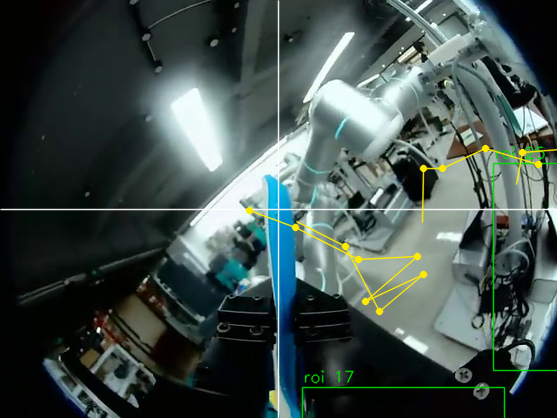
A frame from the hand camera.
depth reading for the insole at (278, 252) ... 0.09 m
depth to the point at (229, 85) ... 2.25 m
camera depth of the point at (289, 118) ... 4.72 m
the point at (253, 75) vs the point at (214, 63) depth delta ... 0.62 m
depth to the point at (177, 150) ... 2.79 m
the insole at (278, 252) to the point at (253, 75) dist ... 3.20 m
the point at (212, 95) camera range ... 2.19 m
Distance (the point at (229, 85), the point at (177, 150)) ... 1.48 m
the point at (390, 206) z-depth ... 1.71 m
